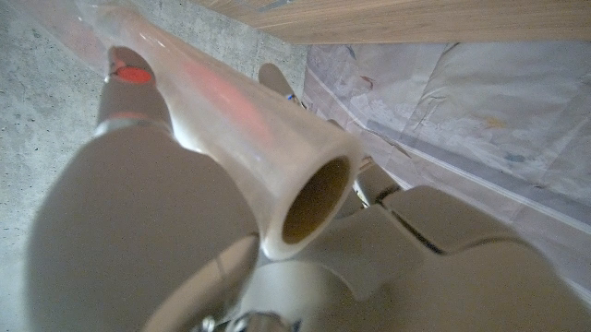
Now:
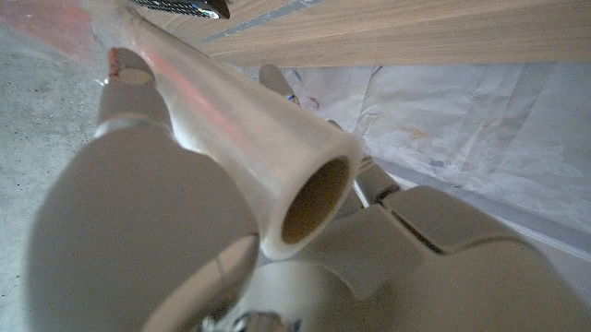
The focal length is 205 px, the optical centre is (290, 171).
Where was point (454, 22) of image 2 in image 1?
out of view
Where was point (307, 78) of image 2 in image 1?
[362, 56]
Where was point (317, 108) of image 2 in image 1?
[370, 88]
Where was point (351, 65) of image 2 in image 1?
[419, 41]
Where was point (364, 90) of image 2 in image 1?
[430, 70]
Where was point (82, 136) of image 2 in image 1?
hidden
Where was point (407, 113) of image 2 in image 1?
[483, 99]
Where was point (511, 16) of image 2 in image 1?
out of view
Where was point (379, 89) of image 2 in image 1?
[451, 70]
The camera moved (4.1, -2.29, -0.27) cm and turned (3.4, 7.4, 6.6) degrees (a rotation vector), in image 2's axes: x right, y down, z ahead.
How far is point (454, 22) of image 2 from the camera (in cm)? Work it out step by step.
Match in image 1: out of view, so can't triangulate
Depth by eye ≈ 22.5 cm
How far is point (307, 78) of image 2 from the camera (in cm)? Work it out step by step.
Match in image 1: (362, 56)
Lens distortion: small, but non-square pixels can throw off triangulation
Depth by eye ≈ 60.9 cm
